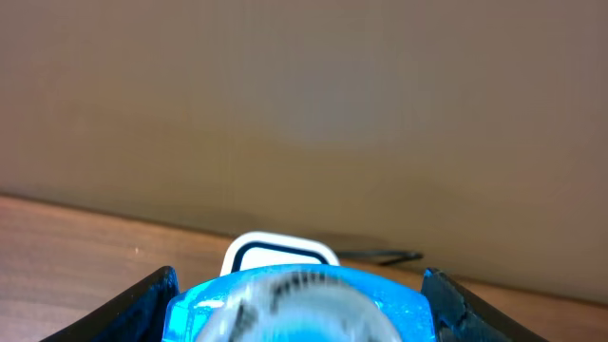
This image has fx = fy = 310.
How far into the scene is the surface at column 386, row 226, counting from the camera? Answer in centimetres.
31.8 centimetres
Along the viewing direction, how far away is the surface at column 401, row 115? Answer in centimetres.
23.5 centimetres
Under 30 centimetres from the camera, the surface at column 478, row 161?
Yes
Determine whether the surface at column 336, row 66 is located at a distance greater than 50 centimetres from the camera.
No
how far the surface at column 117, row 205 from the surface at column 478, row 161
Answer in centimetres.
37.4 centimetres
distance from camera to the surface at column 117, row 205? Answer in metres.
0.351 metres
